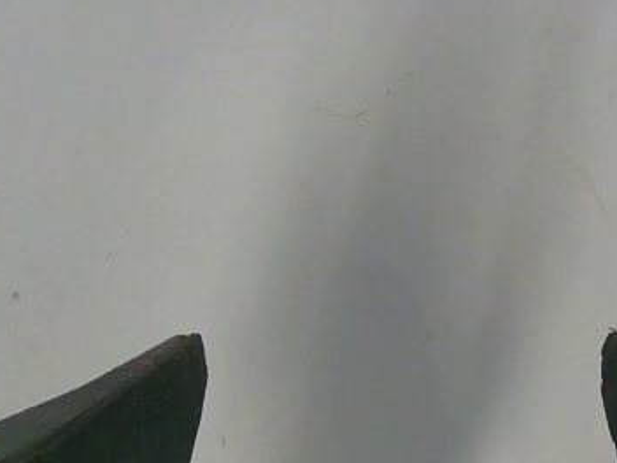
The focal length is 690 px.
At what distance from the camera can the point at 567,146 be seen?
0.35 metres

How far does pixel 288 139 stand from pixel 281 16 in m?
0.08

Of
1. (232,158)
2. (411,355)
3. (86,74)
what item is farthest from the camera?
(86,74)

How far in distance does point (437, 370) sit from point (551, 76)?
16.9 cm

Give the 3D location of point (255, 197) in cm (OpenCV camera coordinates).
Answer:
(-2.8, -1.8, 38.2)

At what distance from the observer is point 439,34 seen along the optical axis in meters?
0.38

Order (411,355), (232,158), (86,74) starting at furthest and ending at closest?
(86,74), (232,158), (411,355)

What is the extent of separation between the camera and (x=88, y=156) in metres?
0.41

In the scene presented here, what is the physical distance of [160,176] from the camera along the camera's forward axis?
0.40 meters

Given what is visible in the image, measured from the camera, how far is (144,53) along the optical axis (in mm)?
424

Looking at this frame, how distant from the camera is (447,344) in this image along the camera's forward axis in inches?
13.18

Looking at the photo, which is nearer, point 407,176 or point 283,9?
point 407,176

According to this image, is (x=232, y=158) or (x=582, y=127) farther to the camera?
(x=232, y=158)

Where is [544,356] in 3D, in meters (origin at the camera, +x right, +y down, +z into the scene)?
(0.115, 0.061, 0.321)

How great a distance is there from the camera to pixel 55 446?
91 millimetres

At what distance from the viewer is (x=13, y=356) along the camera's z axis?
39.1 cm

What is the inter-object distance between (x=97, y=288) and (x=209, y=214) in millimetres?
73

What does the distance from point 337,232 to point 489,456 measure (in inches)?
5.42

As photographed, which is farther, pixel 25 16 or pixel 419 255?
pixel 25 16

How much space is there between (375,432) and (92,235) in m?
0.19

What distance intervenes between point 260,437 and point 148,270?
11.0 cm

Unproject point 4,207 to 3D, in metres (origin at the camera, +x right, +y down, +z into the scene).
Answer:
(-0.171, -0.013, 0.418)

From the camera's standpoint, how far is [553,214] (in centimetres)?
33.9
